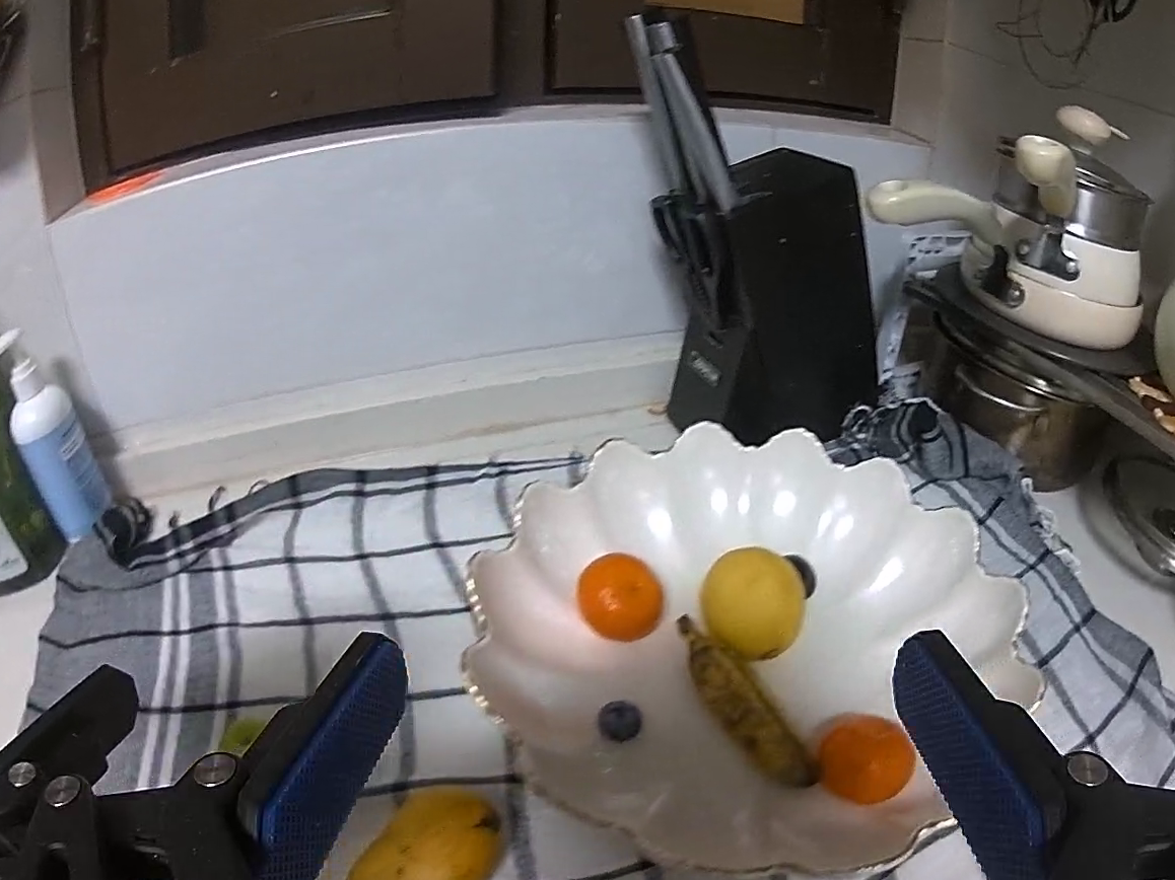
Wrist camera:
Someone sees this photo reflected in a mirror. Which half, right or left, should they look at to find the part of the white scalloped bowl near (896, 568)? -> left
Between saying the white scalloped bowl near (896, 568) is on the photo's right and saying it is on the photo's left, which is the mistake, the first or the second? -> the second
